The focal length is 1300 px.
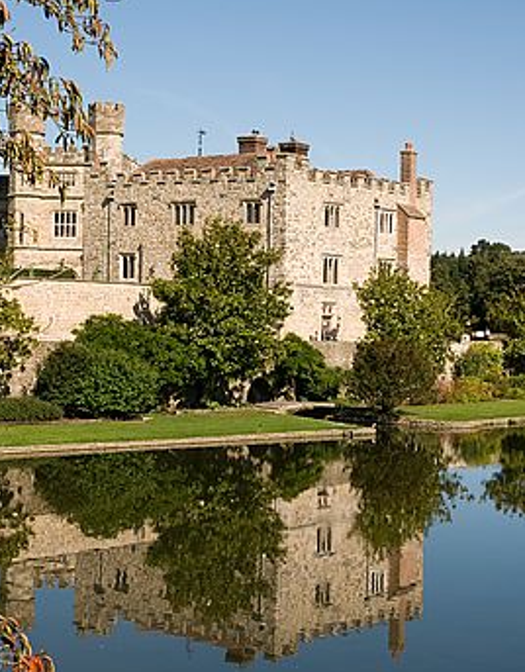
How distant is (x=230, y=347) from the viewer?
38.6 meters

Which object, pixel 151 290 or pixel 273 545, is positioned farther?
pixel 151 290

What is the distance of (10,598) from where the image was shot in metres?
15.5

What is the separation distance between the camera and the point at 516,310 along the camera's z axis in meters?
52.1

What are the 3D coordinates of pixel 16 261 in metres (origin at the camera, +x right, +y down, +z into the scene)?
(-8.22, -2.49, 43.70)

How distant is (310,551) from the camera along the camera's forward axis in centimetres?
1937

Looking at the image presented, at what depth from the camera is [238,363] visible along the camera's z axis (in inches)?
1537

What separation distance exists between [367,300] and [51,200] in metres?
11.2

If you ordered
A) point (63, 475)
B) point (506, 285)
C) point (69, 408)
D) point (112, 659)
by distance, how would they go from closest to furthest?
point (112, 659)
point (63, 475)
point (69, 408)
point (506, 285)

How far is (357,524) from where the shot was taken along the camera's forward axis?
2167cm

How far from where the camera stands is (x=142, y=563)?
17992 mm

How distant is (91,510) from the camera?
21.8 m

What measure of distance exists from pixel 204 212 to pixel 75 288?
7.27 metres

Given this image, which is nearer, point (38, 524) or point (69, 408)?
point (38, 524)

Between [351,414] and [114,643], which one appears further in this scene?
[351,414]

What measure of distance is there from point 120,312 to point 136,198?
263 inches

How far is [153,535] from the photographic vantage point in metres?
20.0

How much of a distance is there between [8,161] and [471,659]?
913cm

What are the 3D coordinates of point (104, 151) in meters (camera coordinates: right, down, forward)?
(-5.61, -6.55, 46.42)

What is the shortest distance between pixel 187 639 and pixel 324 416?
2536 cm

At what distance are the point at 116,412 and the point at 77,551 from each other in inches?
640

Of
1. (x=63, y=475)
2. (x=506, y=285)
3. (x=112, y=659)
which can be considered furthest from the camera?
(x=506, y=285)

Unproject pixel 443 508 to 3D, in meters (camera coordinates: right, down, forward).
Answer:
(3.28, 3.12, 23.63)
